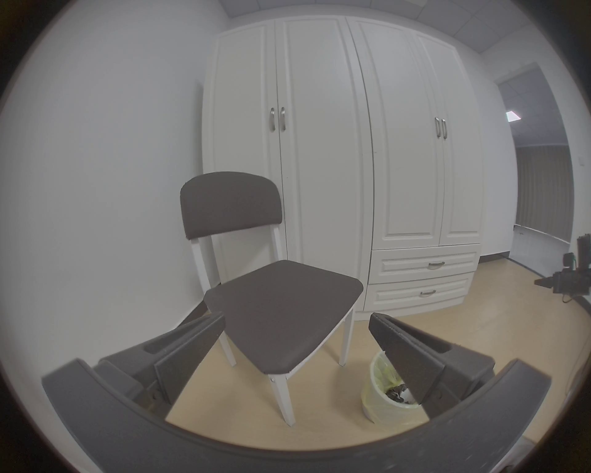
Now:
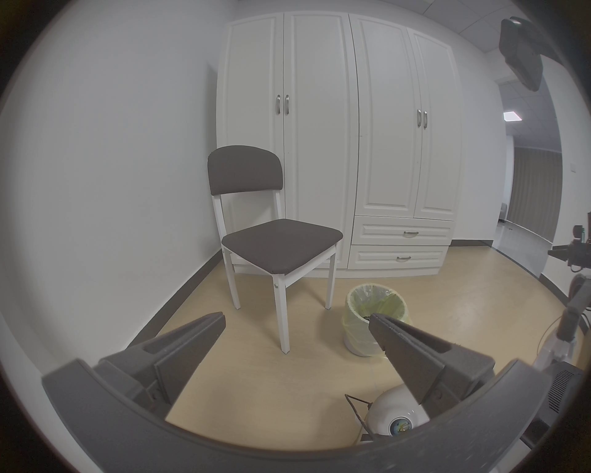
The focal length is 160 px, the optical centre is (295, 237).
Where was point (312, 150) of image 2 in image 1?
[317, 173]
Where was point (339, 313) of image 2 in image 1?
[356, 370]
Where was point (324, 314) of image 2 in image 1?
[338, 373]
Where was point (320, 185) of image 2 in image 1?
[328, 215]
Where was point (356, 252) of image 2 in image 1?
[374, 292]
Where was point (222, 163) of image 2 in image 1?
[200, 198]
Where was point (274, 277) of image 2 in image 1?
[271, 375]
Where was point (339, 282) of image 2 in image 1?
[355, 328]
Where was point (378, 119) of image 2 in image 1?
[393, 131]
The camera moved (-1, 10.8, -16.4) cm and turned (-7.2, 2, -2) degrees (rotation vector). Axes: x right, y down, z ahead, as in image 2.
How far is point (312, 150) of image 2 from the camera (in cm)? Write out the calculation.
In image 1: (317, 173)
Lens distortion: too large to triangulate
Depth by eye ≈ 77.9 cm
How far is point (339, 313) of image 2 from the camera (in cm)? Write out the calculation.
In image 1: (356, 370)
Lens distortion: too large to triangulate
Depth by eye ≈ 77.4 cm
